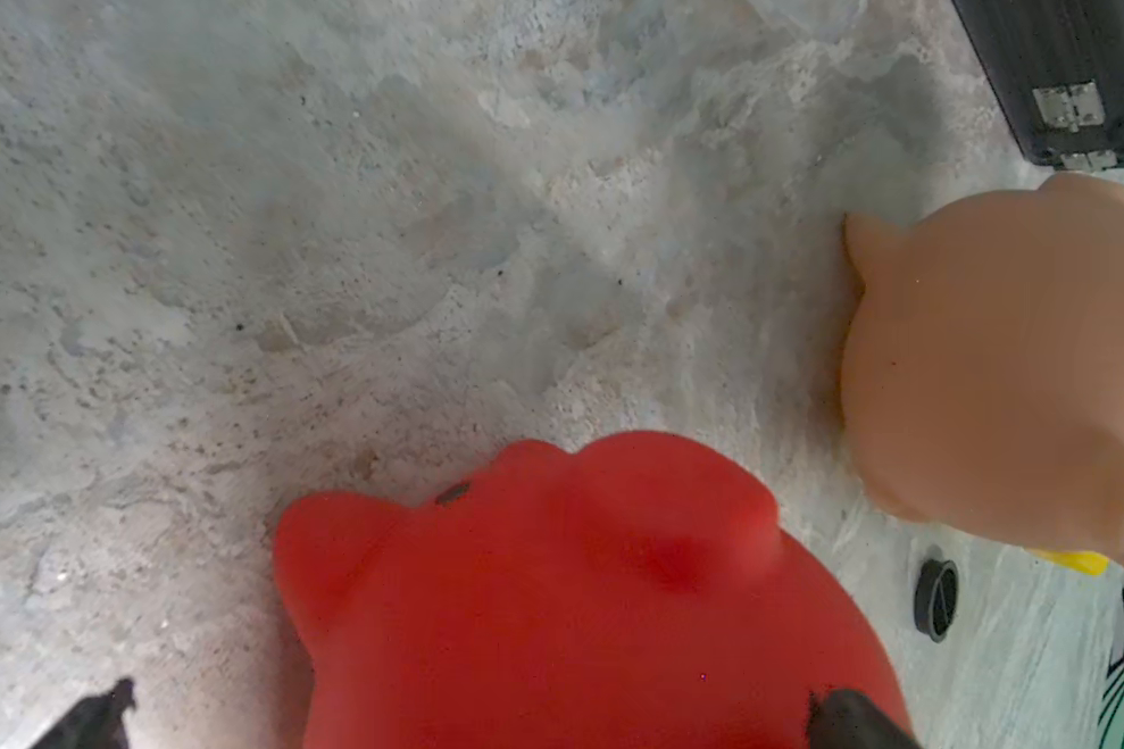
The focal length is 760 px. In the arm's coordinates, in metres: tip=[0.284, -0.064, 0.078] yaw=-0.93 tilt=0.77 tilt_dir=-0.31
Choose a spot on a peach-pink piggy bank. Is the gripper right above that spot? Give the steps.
Peach-pink piggy bank: pixel (1046, 350)
Where the gripper would land: (223, 539)
Gap right in the picture ≈ 0.228 m
Gap up in the picture ≈ 0.025 m
Picture right, in the arm's axes = (cos(yaw), sin(yaw)) = (cos(-0.93), sin(-0.93)) = (0.598, -0.802)
Picture up, in the arm's axes = (-sin(yaw), cos(yaw)) = (0.802, 0.598)
Move = gap right × picture right + gap up × picture up = 0.228 × (0.598, -0.802) + 0.025 × (0.802, 0.598) = (0.156, -0.168) m
Goal = tip + move = (0.284, -0.064) + (0.156, -0.168) = (0.440, -0.232) m
Distance to move = √(0.156² + (-0.168)²) = 0.229 m
Lined up (within 0.02 m)? 0.229 ≥ 0.02, so no
